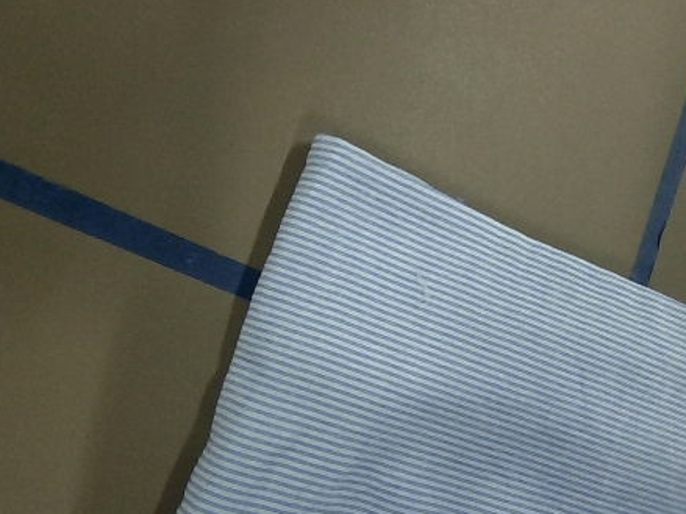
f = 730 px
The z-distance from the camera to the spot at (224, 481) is 8.6 in.
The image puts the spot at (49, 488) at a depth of 8.2 in.
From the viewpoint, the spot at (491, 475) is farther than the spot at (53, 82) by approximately 1.5 in.
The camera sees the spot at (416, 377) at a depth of 9.3 in.
